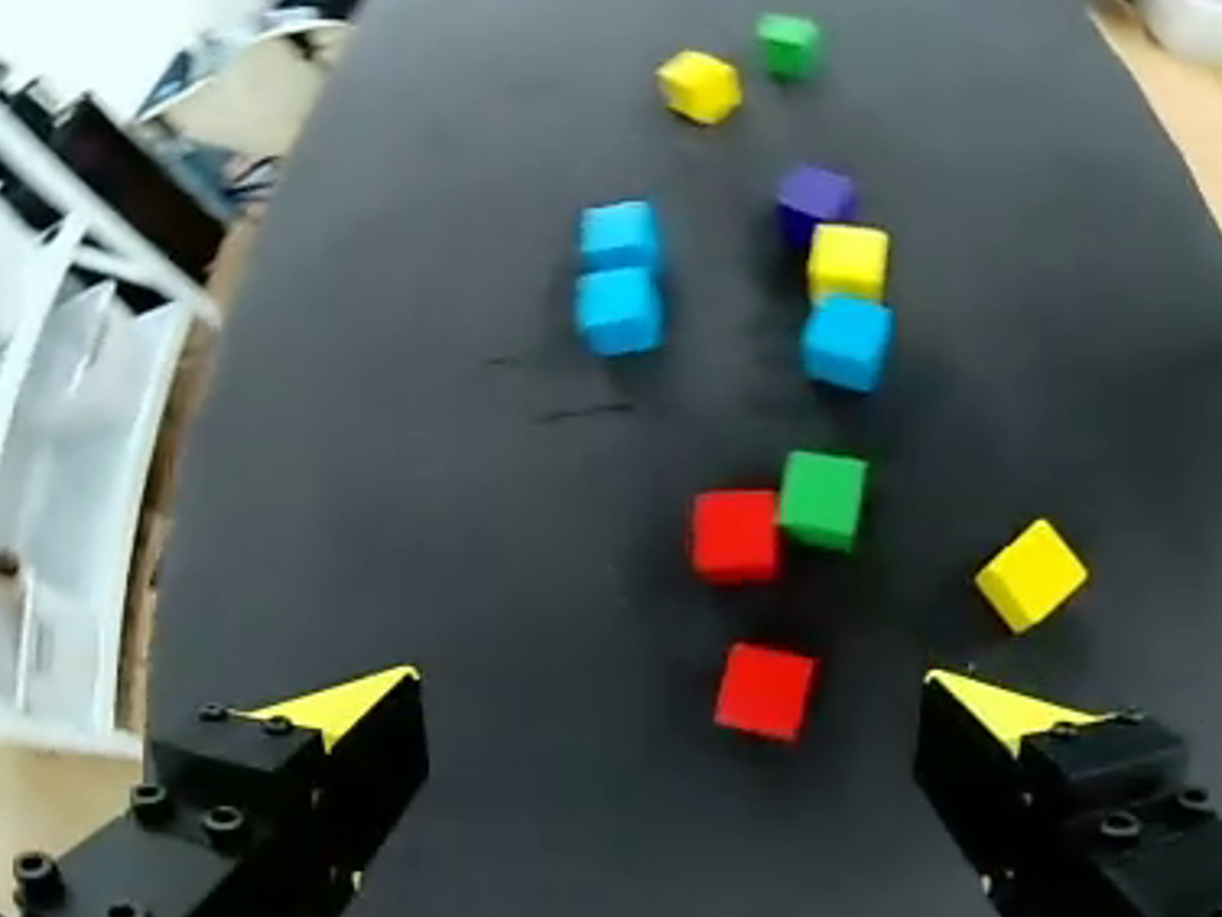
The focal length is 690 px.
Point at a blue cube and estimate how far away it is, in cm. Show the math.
Location: (849, 333)
Edge pixels: (834, 386), (855, 301)
Span in pixels = sqrt((855 - 834)**2 + (386 - 301)**2) = 88 px
True span ~ 3.9 cm
Distance = focal length * true span / span in pixels = 690 * 3.9 / 88 = 30.6 cm
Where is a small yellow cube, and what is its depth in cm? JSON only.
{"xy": [849, 255], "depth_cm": 30.1}
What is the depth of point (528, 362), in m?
0.354
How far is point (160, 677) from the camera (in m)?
0.332
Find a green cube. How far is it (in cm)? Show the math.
Location: (820, 482)
Edge pixels: (814, 544), (828, 457)
Span in pixels = sqrt((828 - 814)**2 + (544 - 457)**2) = 88 px
True span ~ 3.5 cm
Distance = focal length * true span / span in pixels = 690 * 3.5 / 88 = 27.4 cm
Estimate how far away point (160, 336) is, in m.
1.393
